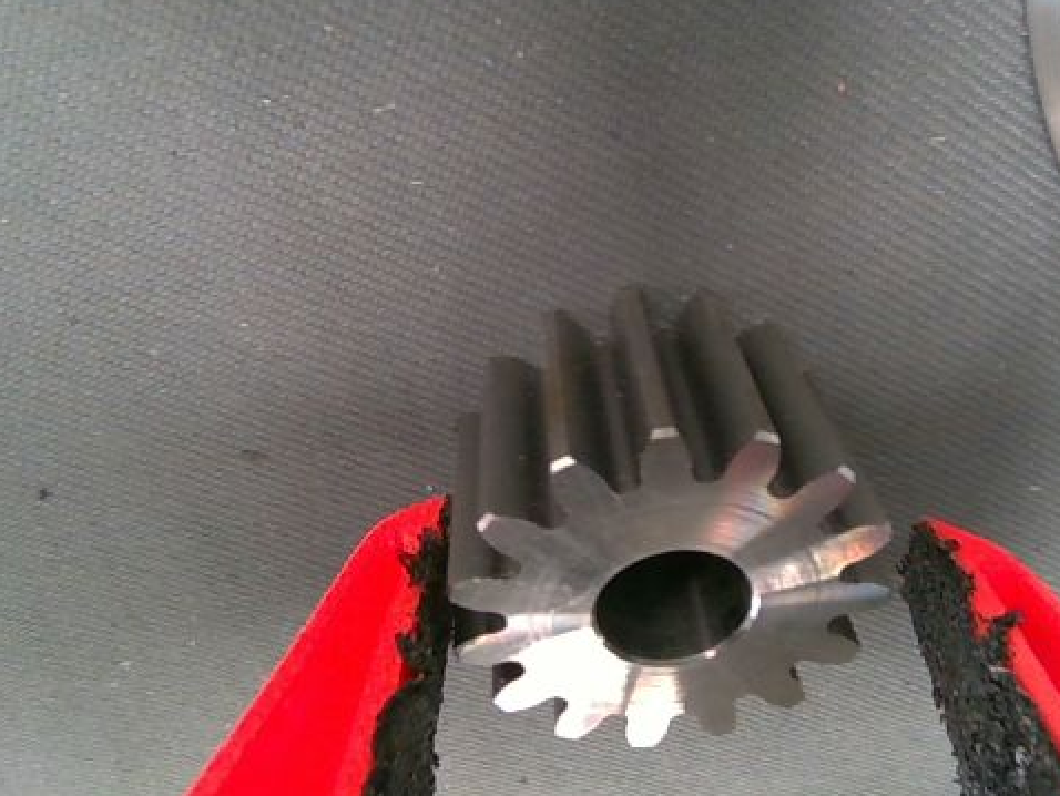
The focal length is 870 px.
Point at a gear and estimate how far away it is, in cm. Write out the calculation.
Location: (670, 535)
Opposite edges: (454, 513), (888, 526)
Size in the image = √((888 - 454)² + (526 - 513)²) = 434 px
Physical size ≈ 4.1 cm
Depth = focal length · physical size / size in the image = 870 · 4.1 / 434 = 8.2 cm
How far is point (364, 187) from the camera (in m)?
0.082
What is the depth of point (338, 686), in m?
0.067
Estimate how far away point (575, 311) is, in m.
0.092
